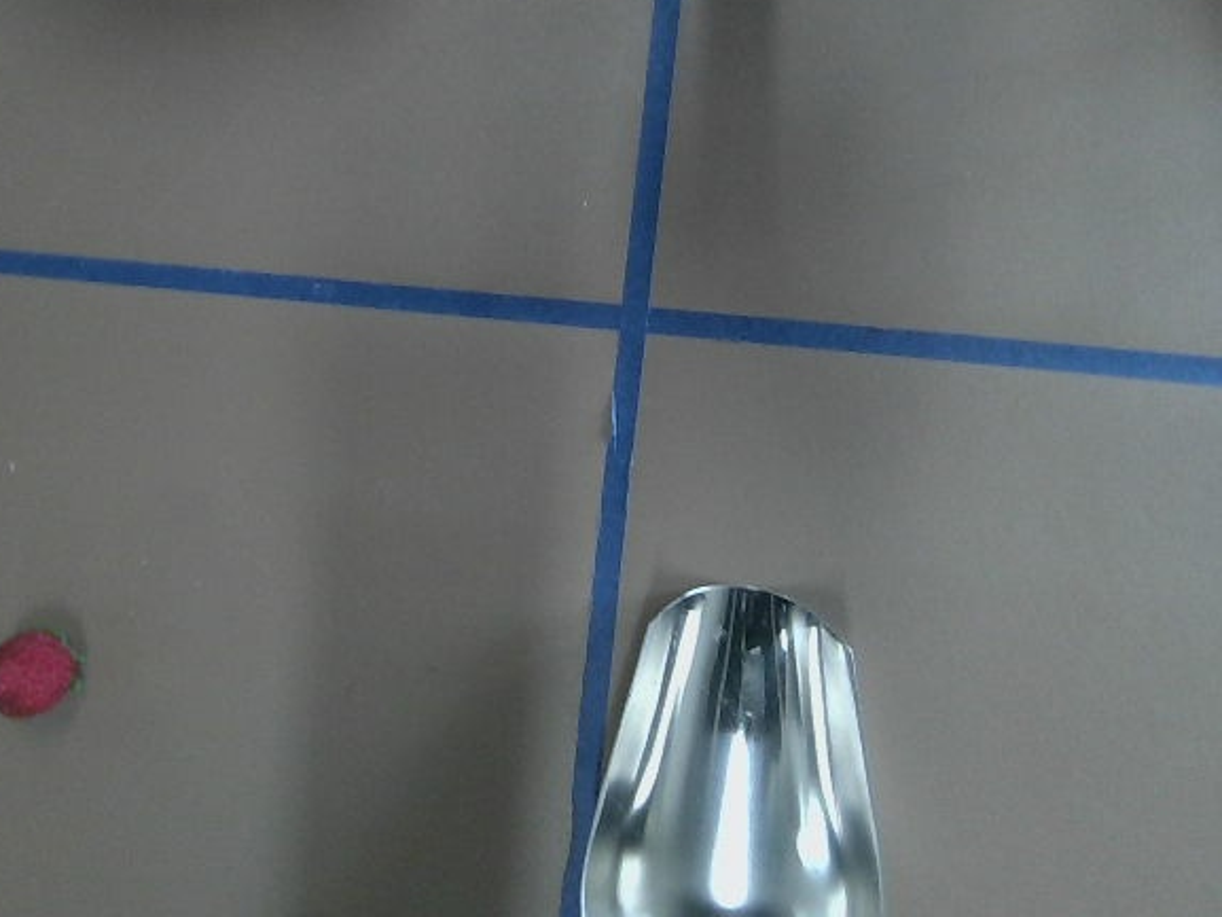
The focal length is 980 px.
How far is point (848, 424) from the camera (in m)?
0.357
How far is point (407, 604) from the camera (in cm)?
37.2
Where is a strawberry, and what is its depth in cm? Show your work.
Position in the image: (32, 668)
Opposite edges: (4, 642), (54, 704)
Size in the image = √((54 - 4)² + (704 - 642)²) = 80 px
Physical size ≈ 3.0 cm
Depth = focal length · physical size / size in the image = 980 · 3.0 / 80 = 36.8 cm
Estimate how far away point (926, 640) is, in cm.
35.2
